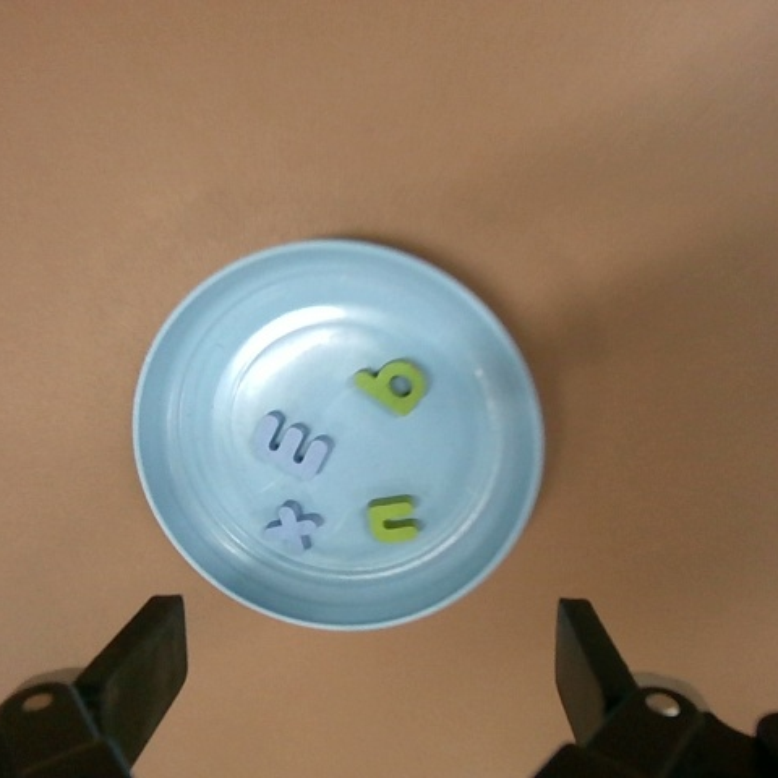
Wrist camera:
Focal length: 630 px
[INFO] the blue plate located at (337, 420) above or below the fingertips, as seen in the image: Above
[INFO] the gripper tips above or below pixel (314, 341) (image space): Below
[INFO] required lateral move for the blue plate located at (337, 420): Left
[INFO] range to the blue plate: 0.32m
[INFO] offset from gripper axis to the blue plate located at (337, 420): 0.03m to the left and 0.04m up
